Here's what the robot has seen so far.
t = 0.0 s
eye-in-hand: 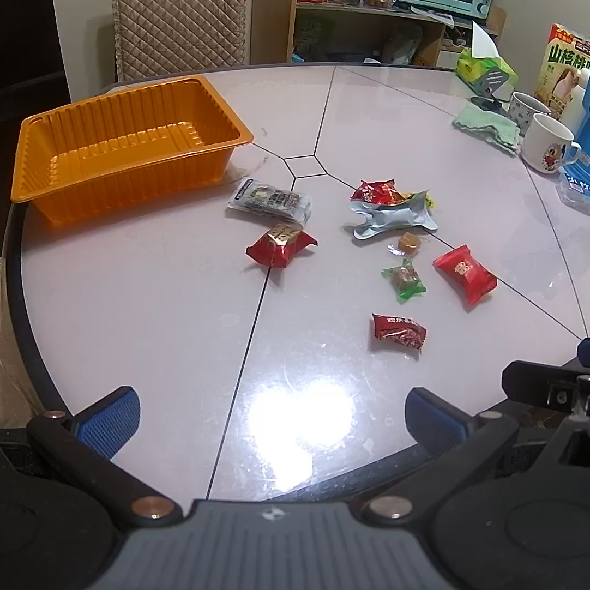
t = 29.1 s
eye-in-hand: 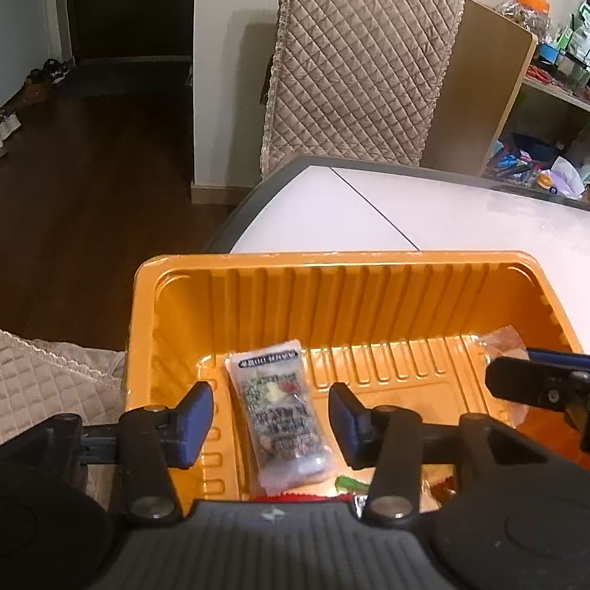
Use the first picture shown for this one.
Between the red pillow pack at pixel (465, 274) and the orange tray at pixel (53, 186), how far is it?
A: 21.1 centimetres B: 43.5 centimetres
B
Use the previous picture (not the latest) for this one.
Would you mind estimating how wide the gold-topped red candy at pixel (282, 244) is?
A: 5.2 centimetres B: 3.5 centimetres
B
